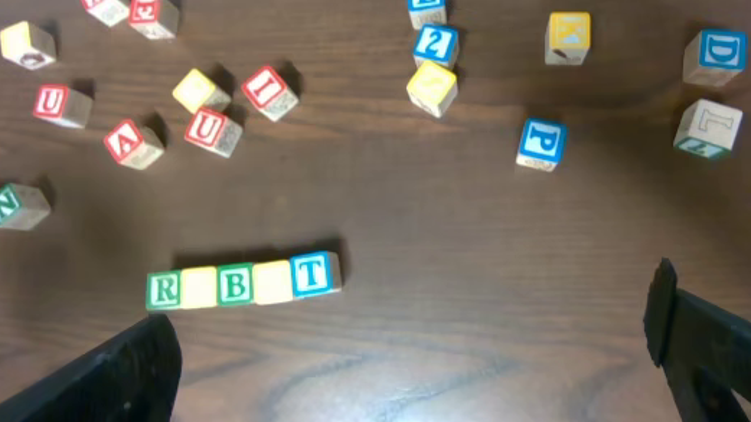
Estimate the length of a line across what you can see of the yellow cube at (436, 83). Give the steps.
Actual span: about 3.6 cm
Edge pixels: (420, 107), (446, 69)
Apparent span = sqrt((446 - 420)^2 + (107 - 69)^2) = 46 px
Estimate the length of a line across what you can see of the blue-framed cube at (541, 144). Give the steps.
Actual span: about 3.1 cm
Edge pixels: (521, 140), (563, 149)
Apparent span = sqrt((563 - 521)^2 + (149 - 140)^2) = 43 px
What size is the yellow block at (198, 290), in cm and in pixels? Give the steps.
Actual span: about 3.0 cm
Edge pixels: (198, 268), (198, 307)
Apparent span = 307 - 268 = 39 px
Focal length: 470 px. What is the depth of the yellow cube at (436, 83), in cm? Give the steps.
Depth = focal length * actual span / apparent span = 470 * 3.6 / 46 = 36.8 cm
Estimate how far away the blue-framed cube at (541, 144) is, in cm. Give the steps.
Depth = focal length * actual span / apparent span = 470 * 3.1 / 43 = 33.9 cm
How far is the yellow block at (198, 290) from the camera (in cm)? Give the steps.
Depth = focal length * actual span / apparent span = 470 * 3.0 / 39 = 36.2 cm
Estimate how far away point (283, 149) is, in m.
0.410
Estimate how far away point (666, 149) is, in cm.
36.1
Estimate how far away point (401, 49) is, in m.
0.414
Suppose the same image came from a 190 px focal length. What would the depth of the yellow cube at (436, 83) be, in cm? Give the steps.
Depth = focal length * actual span / apparent span = 190 * 3.6 / 46 = 14.9 cm
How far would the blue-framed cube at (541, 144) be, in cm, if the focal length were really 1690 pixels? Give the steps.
Depth = focal length * actual span / apparent span = 1690 * 3.1 / 43 = 121.8 cm
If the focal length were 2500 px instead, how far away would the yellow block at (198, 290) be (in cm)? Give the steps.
Depth = focal length * actual span / apparent span = 2500 * 3.0 / 39 = 192.3 cm
